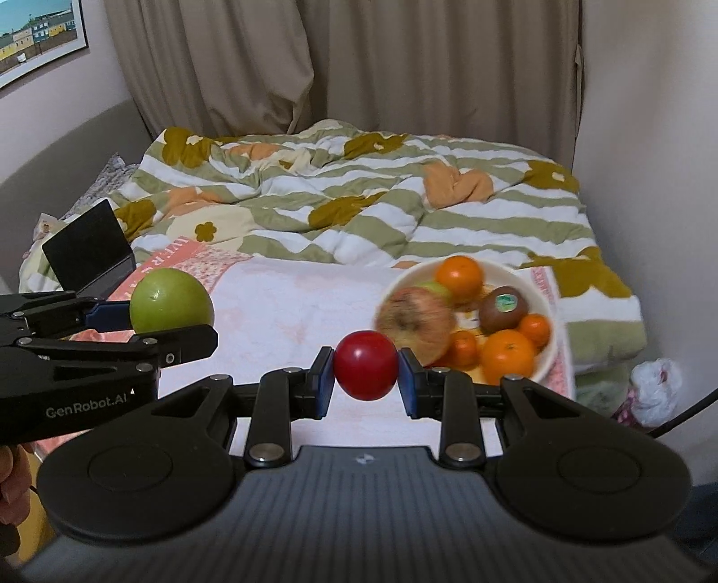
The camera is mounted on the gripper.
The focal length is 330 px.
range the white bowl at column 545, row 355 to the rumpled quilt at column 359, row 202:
685 millimetres
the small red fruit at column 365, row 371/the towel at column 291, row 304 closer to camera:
The small red fruit
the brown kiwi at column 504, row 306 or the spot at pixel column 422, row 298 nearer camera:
The spot at pixel column 422, row 298
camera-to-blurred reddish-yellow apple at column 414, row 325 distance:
278 millimetres
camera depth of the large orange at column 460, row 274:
370 millimetres
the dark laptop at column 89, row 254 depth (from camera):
803 millimetres
